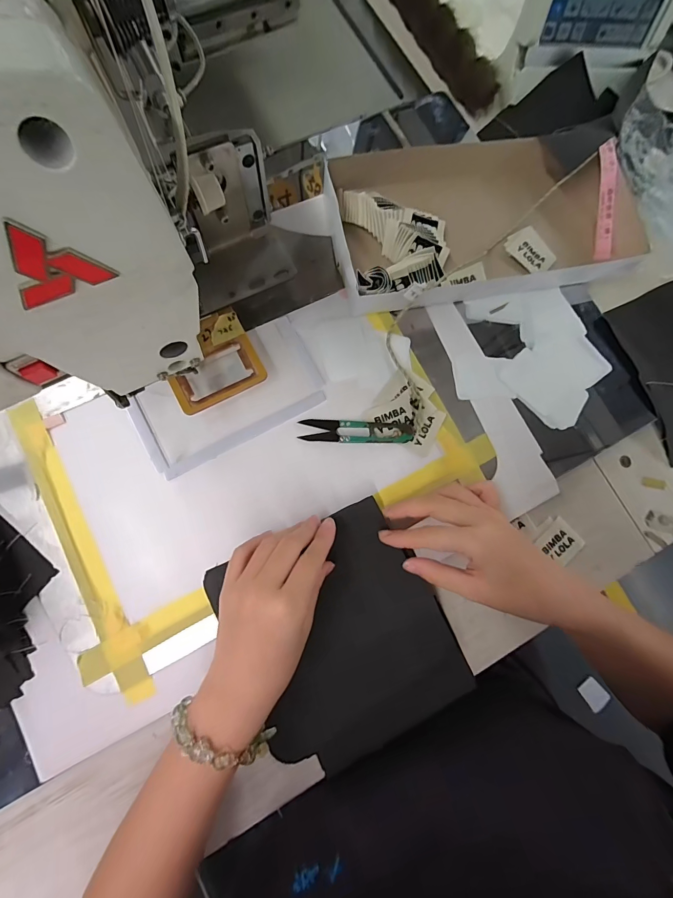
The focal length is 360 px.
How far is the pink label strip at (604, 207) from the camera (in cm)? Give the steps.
Opposite edges: (609, 139), (603, 261)
Actual span ≈ 13.4 cm
Span in the image = √((609 - 603)² + (261 - 139)²) = 122 px
Depth = focal length · actual span / span in the image = 360 · 13.4 / 122 = 39.5 cm
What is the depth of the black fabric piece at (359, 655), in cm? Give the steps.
Opposite edges: (268, 748), (453, 631)
Actual span ≈ 19.6 cm
Span in the image = √((453 - 268)² + (748 - 631)²) = 219 px
Depth = focal length · actual span / span in the image = 360 · 19.6 / 219 = 32.2 cm
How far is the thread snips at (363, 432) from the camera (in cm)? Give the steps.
Opposite edges: (299, 435), (413, 438)
Actual span ≈ 10.6 cm
Span in the image = √((413 - 299)² + (438 - 435)²) = 114 px
Depth = focal length · actual span / span in the image = 360 · 10.6 / 114 = 33.5 cm
